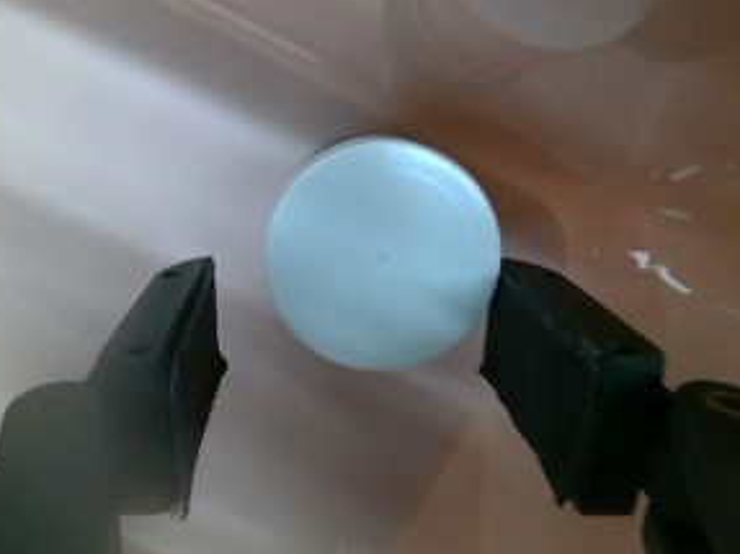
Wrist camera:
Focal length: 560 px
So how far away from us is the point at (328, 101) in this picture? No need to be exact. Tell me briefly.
It's 142 millimeters away.

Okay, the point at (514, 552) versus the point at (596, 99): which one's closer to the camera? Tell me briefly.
The point at (596, 99) is the nearer one.

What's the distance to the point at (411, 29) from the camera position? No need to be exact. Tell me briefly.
140 millimeters or so.

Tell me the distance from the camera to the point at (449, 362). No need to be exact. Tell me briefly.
160 millimeters, roughly.

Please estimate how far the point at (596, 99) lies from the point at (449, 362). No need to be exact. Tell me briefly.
Somewhere around 78 millimeters.

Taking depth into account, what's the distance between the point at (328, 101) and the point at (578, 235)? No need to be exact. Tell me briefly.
It comes to 75 millimeters.

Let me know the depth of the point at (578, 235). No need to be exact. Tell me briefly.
It's roughly 155 millimeters from the lens.

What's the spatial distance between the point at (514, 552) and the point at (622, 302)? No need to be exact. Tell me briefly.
Straight line: 82 millimeters.

